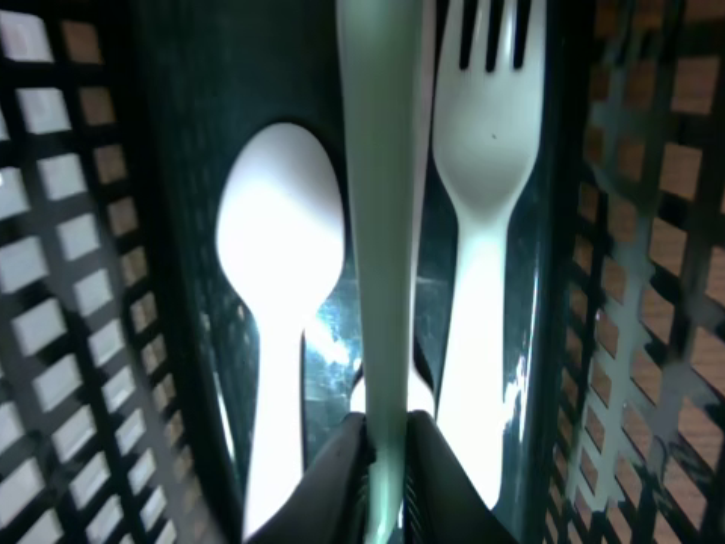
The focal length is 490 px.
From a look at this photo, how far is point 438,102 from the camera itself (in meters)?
0.115

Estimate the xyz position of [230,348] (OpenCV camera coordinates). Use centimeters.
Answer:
(-3.9, 2.3, 14.8)

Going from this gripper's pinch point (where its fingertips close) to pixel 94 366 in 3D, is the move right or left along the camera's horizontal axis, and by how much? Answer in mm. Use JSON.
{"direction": "left", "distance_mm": 63}

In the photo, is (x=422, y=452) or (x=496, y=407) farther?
(x=496, y=407)

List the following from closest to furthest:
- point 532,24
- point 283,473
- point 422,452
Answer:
point 422,452 → point 532,24 → point 283,473

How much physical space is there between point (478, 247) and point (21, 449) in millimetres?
107

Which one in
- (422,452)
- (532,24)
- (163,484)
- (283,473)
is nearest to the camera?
(422,452)

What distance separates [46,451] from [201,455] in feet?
0.201

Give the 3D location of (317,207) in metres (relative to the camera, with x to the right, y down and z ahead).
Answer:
(-0.011, -0.017, 0.128)

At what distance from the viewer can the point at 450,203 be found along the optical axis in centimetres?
12.5

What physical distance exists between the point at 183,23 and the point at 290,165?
0.138 feet

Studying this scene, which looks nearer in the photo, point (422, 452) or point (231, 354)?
point (422, 452)

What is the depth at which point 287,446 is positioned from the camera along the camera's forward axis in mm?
155

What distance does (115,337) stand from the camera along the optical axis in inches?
4.59

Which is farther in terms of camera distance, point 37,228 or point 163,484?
point 163,484

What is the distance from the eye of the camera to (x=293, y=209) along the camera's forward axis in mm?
128

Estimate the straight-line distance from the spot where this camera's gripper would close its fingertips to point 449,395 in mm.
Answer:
54

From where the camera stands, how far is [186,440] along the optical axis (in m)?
0.145

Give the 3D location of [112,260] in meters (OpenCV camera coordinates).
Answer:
(-0.057, -0.003, 0.115)

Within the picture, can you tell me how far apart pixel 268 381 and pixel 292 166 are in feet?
0.214

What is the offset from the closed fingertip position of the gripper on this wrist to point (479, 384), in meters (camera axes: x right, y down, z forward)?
(0.030, -0.001, 0.048)

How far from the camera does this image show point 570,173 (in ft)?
0.378

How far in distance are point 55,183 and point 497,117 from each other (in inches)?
3.79

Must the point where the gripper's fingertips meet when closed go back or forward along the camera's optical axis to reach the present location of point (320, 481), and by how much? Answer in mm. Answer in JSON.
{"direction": "back", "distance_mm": 27}

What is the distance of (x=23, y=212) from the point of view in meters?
0.092

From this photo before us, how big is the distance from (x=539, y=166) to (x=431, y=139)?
0.028 metres

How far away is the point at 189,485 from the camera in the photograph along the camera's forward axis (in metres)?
0.147
